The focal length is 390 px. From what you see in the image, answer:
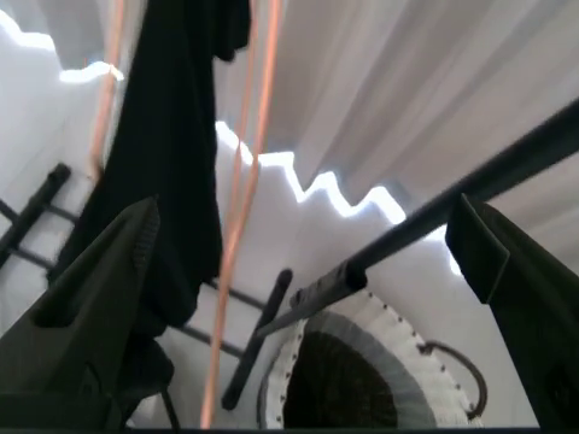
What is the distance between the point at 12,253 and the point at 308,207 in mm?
834

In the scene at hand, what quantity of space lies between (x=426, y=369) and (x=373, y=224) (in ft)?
1.882

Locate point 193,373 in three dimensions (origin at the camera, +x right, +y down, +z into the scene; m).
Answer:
(-0.254, 0.413, 1.015)

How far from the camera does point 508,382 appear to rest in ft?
3.840

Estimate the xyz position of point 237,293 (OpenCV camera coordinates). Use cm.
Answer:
(-15.0, 21.7, 110.0)

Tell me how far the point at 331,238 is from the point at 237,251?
0.956 feet

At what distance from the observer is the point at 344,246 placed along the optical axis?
3.968ft

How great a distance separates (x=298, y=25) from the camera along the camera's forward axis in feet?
2.709

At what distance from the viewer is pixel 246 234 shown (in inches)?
45.60

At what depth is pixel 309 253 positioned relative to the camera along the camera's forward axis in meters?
1.175

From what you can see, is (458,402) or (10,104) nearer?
(458,402)

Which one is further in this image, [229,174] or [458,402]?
[229,174]

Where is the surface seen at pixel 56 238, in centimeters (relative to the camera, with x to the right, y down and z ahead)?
(-64.5, 5.8, 104.6)

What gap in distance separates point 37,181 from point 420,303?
1.194 meters

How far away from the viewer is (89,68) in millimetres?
1183

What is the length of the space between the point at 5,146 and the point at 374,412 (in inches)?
47.80

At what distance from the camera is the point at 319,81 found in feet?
3.132

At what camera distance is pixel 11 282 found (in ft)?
3.208

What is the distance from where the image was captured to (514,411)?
3.743 ft

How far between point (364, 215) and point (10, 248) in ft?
3.346
